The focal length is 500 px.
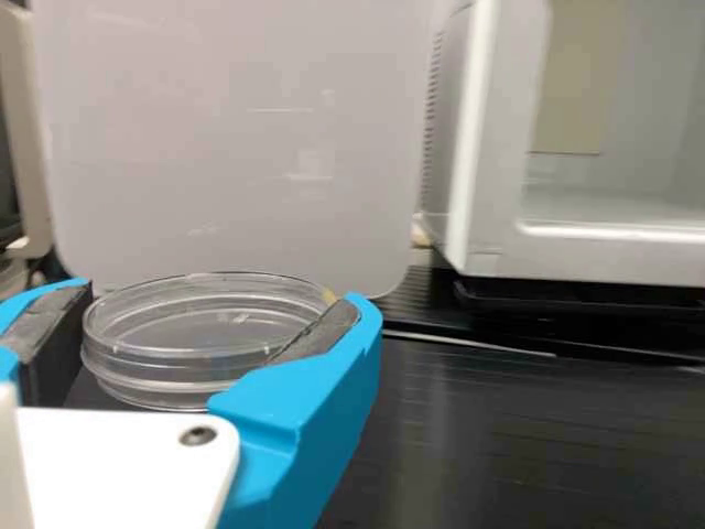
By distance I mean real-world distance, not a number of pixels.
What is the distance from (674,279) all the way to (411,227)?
17.7cm

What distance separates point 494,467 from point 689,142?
502mm

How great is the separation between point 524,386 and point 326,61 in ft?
0.779

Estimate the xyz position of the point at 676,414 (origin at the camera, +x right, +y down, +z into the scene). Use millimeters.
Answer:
(167, 78, 255)

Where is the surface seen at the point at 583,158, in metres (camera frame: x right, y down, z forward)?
(0.265, -0.121, 0.572)

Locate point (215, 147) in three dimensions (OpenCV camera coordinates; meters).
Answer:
(-0.096, -0.082, 0.349)

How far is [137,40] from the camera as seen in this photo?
12.75 inches

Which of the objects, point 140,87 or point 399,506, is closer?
point 399,506

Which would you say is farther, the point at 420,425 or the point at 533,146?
the point at 533,146

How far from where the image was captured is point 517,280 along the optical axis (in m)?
0.344

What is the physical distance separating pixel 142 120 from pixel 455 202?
224 mm

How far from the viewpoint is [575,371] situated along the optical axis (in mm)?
295

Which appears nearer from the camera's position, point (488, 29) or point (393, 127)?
point (488, 29)

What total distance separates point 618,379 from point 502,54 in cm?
20.2

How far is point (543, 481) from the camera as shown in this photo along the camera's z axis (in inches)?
8.07

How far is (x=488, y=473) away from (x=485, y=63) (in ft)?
0.754

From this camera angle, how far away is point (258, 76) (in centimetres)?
33.4

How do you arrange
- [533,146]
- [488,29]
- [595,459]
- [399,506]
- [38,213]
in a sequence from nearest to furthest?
[399,506] → [595,459] → [488,29] → [38,213] → [533,146]

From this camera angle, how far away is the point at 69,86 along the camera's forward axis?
0.333m

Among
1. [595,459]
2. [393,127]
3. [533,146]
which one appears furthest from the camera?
[533,146]

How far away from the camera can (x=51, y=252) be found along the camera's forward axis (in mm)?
518

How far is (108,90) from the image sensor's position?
1.097ft

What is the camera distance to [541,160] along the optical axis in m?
0.575
